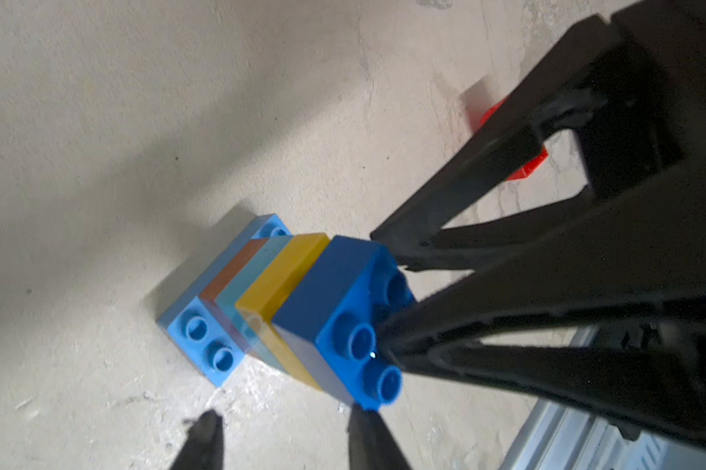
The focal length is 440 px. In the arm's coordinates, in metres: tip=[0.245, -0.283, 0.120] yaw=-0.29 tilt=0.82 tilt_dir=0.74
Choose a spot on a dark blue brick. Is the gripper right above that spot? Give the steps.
Dark blue brick: at (339, 312)
Where the gripper would land: (175, 362)
Gap right in the image ≈ 0.017 m
Gap up in the image ≈ 0.022 m
Image right, in the arm's axes = (cos(yaw), sin(yaw)) = (cos(-0.29), sin(-0.29)) = (0.958, -0.286)
Image up, in the arm's axes = (-sin(yaw), cos(yaw)) = (0.286, 0.958)
Move = gap right * image right + gap up * image up = 0.017 * (0.958, -0.286) + 0.022 * (0.286, 0.958) = (0.023, 0.016) m
Goal = tip + move = (0.245, -0.283) + (0.023, 0.016) = (0.268, -0.267) m
Length of the move = sqrt(0.023^2 + 0.016^2) = 0.028 m
Lined up (within 0.02 m)? 0.028 >= 0.02, so no
